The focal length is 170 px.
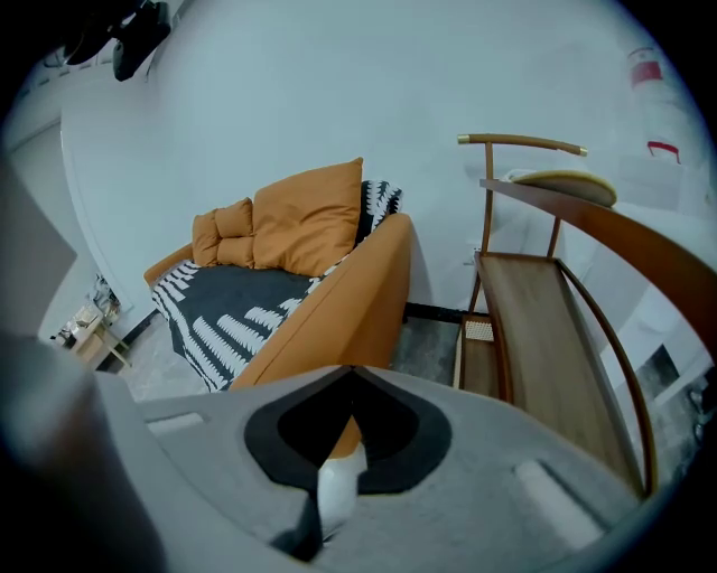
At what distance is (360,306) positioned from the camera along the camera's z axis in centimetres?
21.4

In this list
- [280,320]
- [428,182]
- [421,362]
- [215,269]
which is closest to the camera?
[280,320]

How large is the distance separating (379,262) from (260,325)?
31.0 centimetres

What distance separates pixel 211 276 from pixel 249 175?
1.824ft

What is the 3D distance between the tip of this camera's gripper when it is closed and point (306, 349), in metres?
0.07

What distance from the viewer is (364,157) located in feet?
1.67

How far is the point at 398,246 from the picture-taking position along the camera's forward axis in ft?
1.23

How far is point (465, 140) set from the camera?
31.5 centimetres

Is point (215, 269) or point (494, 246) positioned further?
point (215, 269)

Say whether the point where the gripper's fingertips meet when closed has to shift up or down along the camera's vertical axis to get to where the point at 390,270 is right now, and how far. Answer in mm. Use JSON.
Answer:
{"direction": "up", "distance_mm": 77}

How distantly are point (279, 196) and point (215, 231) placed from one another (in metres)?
0.63

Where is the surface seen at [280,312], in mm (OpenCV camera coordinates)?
(-188, 73, 395)

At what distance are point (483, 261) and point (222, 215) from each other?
1.17m

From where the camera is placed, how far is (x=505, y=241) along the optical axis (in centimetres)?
47.6

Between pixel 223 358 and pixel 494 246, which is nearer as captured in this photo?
pixel 223 358

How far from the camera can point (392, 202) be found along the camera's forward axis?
1.833ft

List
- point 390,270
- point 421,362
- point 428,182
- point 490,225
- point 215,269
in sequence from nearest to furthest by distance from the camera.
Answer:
point 390,270 < point 490,225 < point 428,182 < point 421,362 < point 215,269

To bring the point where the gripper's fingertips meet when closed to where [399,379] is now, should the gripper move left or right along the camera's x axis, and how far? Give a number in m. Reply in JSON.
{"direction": "right", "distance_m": 0.030}

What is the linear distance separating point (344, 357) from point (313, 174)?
540 millimetres

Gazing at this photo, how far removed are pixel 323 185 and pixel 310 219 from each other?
0.11 metres

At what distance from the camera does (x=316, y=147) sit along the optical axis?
0.54 meters

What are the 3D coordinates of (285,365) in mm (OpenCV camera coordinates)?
(-66, 75, 140)

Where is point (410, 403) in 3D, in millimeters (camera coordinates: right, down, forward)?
(23, 52, 63)

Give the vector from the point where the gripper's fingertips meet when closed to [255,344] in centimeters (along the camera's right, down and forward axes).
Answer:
(-21.4, 8.1, 22.2)

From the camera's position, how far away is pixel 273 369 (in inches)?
5.31

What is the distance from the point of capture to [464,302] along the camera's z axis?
678 mm

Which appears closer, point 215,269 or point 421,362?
point 421,362
